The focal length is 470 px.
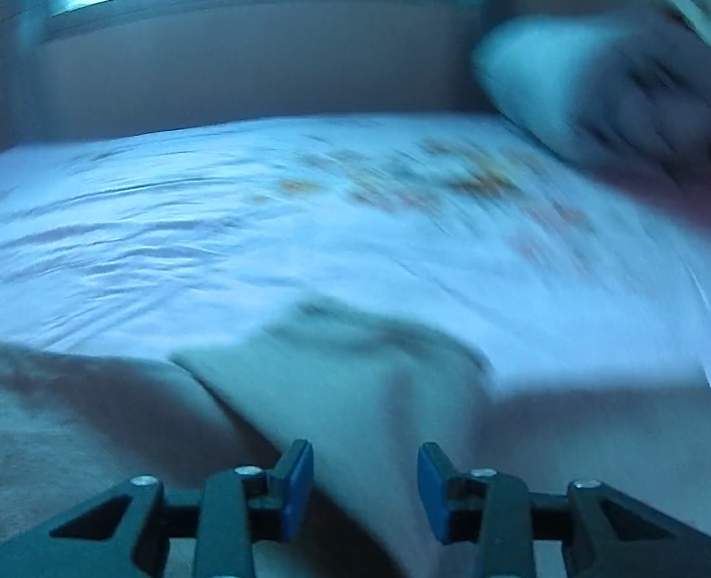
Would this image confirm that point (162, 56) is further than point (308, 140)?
Yes

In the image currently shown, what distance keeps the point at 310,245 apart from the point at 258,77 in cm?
129.6

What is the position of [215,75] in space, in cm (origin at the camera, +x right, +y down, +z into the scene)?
(-48.9, -76.0, 151.5)

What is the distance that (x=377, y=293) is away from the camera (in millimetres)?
409

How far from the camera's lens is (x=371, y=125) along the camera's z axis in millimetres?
1073

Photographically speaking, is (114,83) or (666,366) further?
(114,83)

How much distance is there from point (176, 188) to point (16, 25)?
1326 millimetres

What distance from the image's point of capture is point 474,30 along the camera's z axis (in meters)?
1.475

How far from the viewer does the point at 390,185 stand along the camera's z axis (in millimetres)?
660

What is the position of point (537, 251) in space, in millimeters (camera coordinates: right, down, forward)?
(196, -43, 490)

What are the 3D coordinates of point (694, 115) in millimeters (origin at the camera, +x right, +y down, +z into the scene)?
(639, -354, 701)

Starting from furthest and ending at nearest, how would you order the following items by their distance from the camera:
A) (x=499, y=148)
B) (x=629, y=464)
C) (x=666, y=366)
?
(x=499, y=148), (x=666, y=366), (x=629, y=464)

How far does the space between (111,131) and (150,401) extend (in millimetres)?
1638

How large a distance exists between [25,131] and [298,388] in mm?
1722

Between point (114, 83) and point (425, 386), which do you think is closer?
point (425, 386)

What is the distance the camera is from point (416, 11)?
150.7 cm

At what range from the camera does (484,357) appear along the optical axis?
0.329 metres

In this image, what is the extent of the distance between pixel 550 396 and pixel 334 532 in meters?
0.167

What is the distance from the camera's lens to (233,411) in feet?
0.837

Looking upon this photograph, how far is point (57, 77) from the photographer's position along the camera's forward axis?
1411 millimetres

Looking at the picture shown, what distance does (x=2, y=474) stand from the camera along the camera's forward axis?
21.2cm

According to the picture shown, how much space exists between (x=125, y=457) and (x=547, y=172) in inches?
30.24

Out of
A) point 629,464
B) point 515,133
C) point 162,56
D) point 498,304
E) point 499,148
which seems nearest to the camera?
point 629,464
